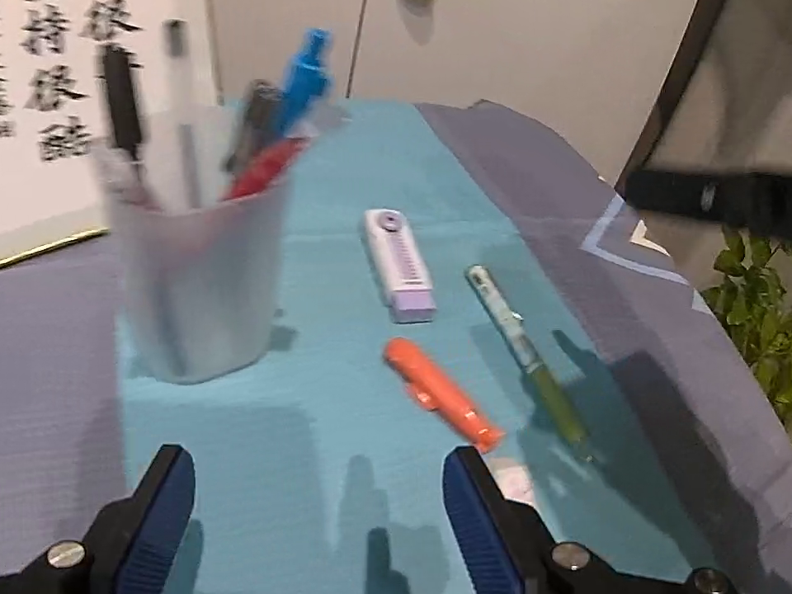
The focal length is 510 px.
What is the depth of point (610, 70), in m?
0.62
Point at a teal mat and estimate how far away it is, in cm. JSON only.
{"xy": [323, 573], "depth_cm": 17.1}
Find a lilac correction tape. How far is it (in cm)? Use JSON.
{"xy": [399, 261], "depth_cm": 26.6}
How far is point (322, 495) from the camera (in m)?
0.19
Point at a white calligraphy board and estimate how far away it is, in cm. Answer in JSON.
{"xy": [39, 54], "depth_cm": 20.8}
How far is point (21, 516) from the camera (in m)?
0.16
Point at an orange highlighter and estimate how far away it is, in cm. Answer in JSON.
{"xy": [443, 398], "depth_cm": 21.9}
